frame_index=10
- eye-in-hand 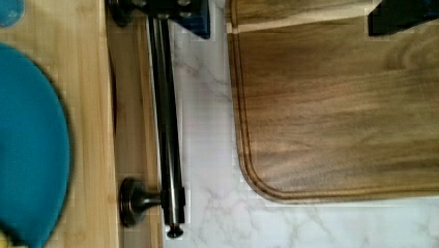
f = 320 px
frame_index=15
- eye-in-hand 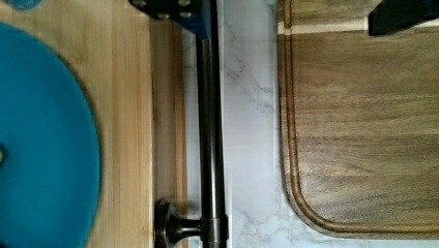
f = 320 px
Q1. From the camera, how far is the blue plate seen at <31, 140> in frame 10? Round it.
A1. 31 cm.

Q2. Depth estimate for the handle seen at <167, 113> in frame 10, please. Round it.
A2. 34 cm.

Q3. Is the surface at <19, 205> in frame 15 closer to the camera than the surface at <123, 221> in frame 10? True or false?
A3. True.

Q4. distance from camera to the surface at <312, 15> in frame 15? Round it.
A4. 36 cm.

